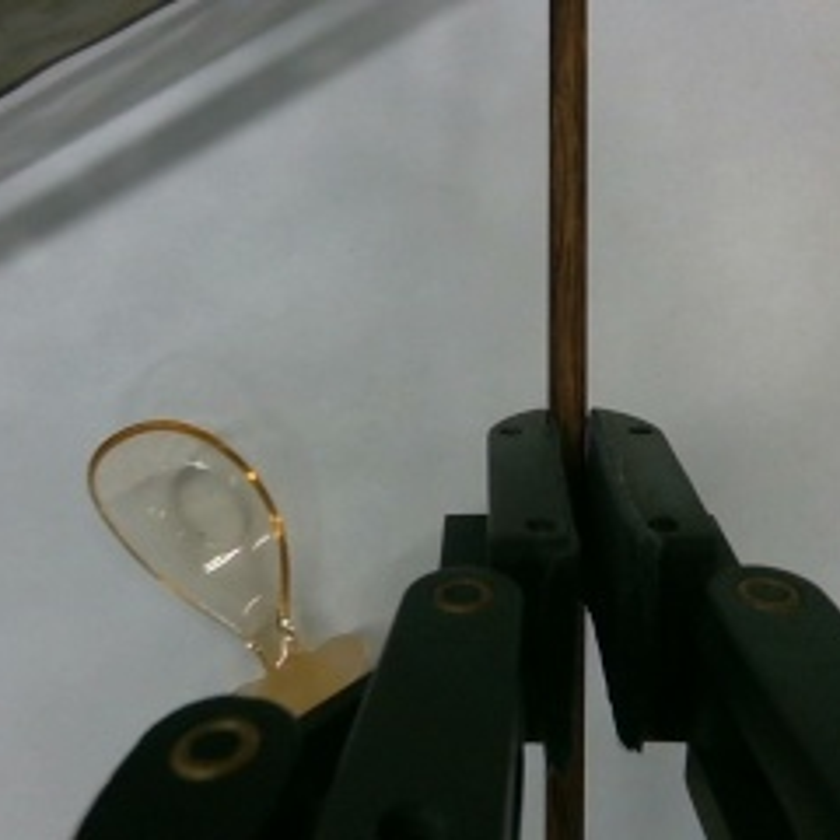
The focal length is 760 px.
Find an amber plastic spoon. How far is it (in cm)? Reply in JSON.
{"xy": [194, 526], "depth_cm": 14.1}
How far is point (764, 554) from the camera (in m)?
0.150
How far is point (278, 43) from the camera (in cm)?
14.0
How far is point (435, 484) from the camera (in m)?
0.145
